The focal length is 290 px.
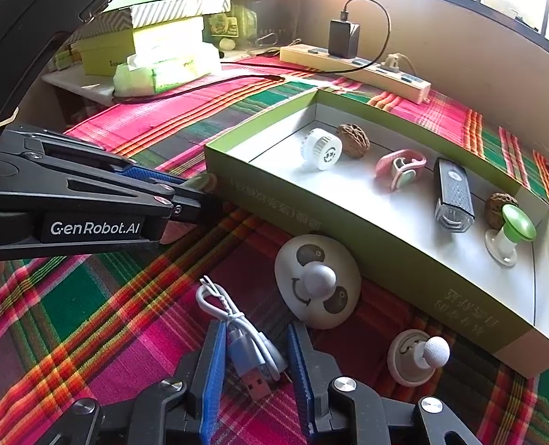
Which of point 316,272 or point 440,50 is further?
point 440,50

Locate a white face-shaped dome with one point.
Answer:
(317, 285)

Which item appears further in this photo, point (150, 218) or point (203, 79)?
point (203, 79)

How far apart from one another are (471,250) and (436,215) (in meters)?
0.036

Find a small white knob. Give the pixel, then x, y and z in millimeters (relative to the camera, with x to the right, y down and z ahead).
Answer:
(419, 358), at (60, 53, 98)

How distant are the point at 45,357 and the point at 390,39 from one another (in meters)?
0.698

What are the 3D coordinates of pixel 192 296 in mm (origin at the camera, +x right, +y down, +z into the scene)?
(-41, 36, 136)

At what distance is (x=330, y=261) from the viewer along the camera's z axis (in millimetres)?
126

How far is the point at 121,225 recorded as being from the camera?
0.084 m

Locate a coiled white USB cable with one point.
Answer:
(251, 355)

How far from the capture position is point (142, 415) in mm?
55

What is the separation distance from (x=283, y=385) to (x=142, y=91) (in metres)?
0.361

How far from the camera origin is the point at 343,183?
0.202 metres

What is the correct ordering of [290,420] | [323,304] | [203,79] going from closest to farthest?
1. [290,420]
2. [323,304]
3. [203,79]

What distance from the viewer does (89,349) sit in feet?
0.360

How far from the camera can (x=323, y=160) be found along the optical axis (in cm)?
20.1

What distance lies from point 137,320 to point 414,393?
0.450ft

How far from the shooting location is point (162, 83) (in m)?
0.315

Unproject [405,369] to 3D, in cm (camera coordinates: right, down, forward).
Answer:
(5.6, 5.9, 10.1)

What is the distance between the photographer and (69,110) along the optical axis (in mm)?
805
